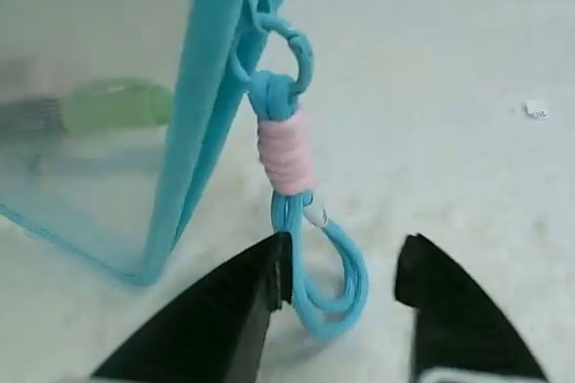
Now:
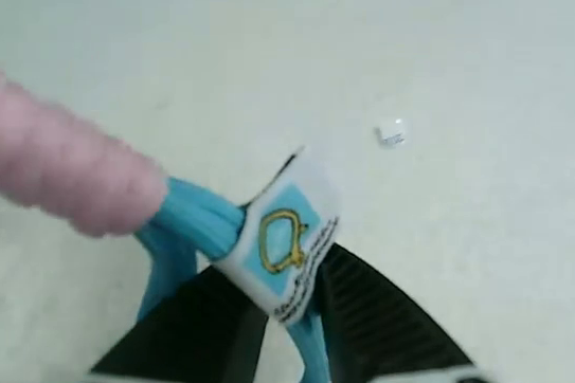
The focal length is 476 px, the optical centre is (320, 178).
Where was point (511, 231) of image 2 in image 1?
out of view
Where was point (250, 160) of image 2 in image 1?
[414, 112]
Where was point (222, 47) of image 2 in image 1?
[393, 37]
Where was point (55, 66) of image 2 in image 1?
[269, 40]
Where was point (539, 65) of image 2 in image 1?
out of view
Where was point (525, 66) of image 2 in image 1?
out of view
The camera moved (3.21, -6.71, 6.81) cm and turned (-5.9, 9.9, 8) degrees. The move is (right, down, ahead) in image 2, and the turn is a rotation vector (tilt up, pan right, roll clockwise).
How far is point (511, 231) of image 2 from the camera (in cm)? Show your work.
Match in image 1: out of view, so can't triangulate
Depth ~ 20.5 cm
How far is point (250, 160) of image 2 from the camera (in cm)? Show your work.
Match in image 1: (414, 112)
Lens distortion: small
Without the rotation = (414, 112) rotated by (5.9, -9.9, -8) degrees = (318, 56)
Shift in y = 56 - 160 = -104 px
Pixels from centre = 56 - 178 = -122 px
Depth = (focal length * move down - pixels from centre * move ahead) / shift = (476 * (-6.71) - (-122) * 6.81) / (-104) = (-3193.96 - (-830.82)) / (-104) = -2363.14 / (-104) = 22.7 cm
